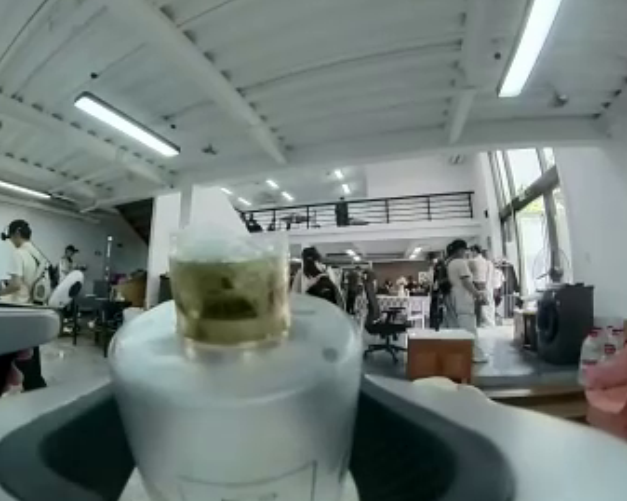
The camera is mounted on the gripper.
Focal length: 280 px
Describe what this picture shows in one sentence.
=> A whitish, bottle-shaped object with a clear top section holding something greenish stands close to the camera between dark and light gripper parts, with people, chairs and a railed upper level in a bright white room behind it.
Estimate the real-world distance between the spot at x=246, y=161 and the spot at x=397, y=40.
=> Straight line: 2.40 metres.
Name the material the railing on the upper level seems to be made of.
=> Dark metal
The container near x=233, y=425 from the spot at x=426, y=330, distance?
=> Somewhere around 3.22 metres.
distance camera the spot at x=246, y=161
=> Approximately 3.58 metres.
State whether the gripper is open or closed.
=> Open, around an object
